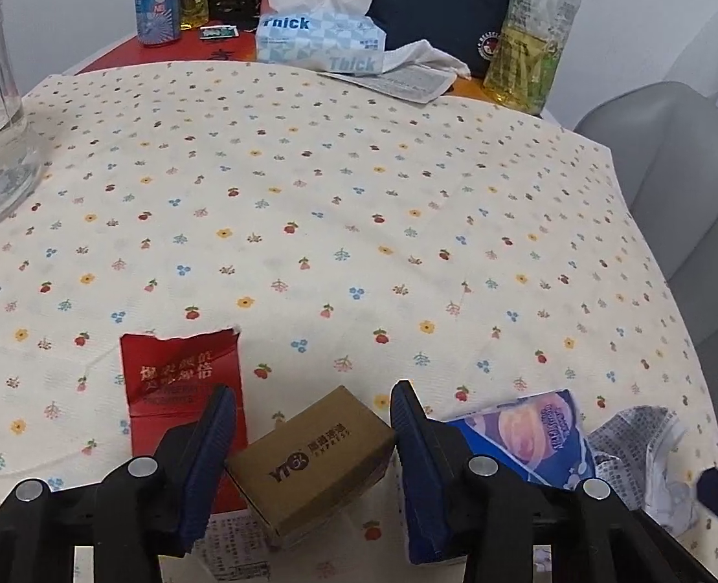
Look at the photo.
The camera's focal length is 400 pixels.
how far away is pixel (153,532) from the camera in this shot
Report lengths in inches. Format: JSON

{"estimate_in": 2.3}

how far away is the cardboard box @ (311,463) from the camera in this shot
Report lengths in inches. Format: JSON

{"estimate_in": 4.0}

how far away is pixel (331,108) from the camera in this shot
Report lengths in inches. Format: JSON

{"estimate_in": 13.0}

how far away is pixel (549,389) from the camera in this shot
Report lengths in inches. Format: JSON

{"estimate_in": 7.2}

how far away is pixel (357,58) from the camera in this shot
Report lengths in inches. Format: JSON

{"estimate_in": 14.8}

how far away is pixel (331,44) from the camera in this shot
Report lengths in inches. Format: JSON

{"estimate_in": 14.1}

